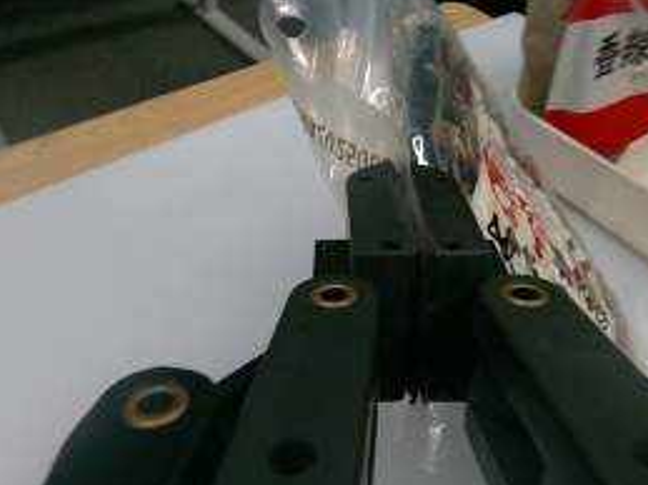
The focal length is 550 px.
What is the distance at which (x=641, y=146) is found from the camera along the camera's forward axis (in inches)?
14.64

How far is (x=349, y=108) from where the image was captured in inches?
4.98

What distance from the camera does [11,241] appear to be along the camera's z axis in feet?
1.035

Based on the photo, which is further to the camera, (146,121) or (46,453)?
(146,121)

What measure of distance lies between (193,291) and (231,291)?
20 mm

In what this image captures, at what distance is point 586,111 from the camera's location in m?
0.335

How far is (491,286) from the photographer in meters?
0.078

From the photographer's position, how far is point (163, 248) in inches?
12.47

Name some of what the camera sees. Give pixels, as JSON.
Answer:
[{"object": "plastic film", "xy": [361, 76]}]

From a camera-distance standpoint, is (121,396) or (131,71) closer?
(121,396)

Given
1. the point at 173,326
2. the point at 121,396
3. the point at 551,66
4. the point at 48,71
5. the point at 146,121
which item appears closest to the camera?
the point at 121,396

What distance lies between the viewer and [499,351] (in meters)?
0.071

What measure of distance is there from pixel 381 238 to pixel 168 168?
0.985 feet

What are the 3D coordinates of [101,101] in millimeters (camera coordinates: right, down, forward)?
(-594, -380, 1494)

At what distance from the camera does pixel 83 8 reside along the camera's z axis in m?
1.805

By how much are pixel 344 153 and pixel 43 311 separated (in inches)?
8.87

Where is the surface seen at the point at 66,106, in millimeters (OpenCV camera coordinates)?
(-672, -358, 1465)

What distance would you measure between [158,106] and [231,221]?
0.157 meters
